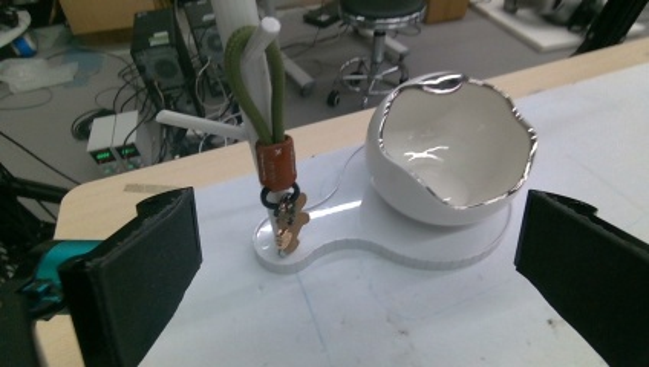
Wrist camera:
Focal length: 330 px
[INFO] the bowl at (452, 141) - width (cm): 13.0
